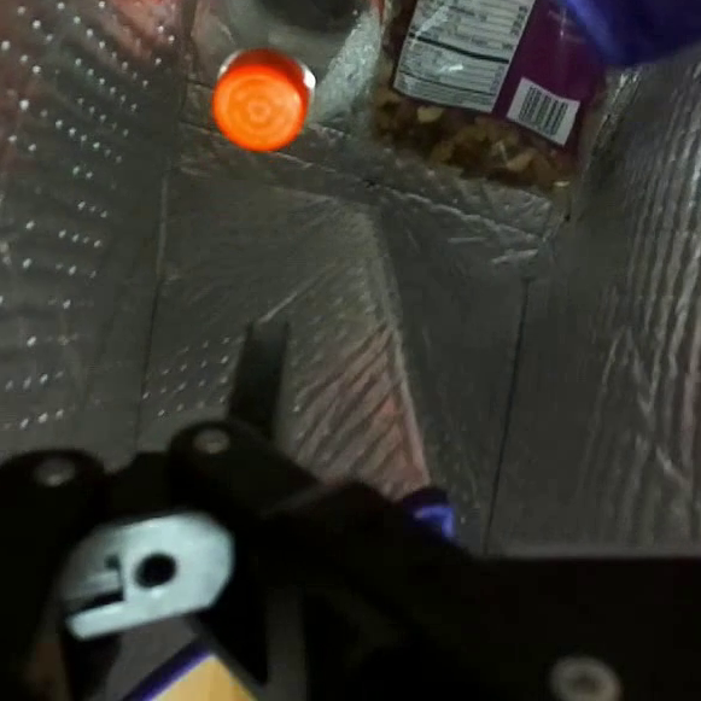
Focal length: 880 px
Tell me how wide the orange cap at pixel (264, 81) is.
29 mm
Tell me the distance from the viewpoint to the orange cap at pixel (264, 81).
280 mm
